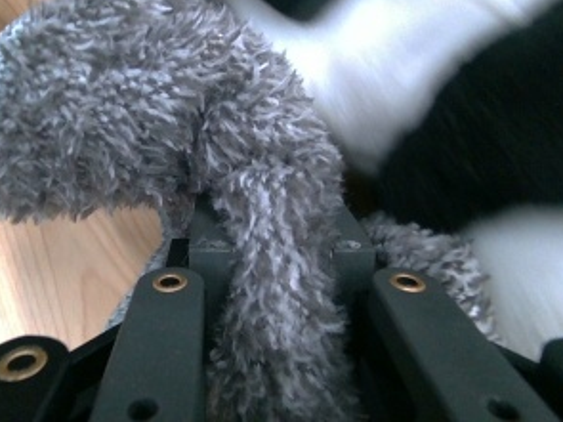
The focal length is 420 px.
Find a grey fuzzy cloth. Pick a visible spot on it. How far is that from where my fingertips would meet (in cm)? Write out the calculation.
Where the fingertips would meet: at (262, 216), depth ≈ 11.2 cm
Grey fuzzy cloth: at (145, 107), depth ≈ 8.9 cm
Ahead = object depth - fingertip depth = 8.9 - 11.2 = -2.3 cm
Right of the fingertips ≈ -2.7 cm
Down from the fingertips ≈ -2.5 cm
Total distance = sqrt(ahead^2 + right^2 + down^2) = sqrt((-2.3)^2 + (-2.7)^2 + (-2.5)^2) = 4.3 cm
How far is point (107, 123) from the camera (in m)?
0.090
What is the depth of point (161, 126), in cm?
9.0
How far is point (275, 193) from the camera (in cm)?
8.1
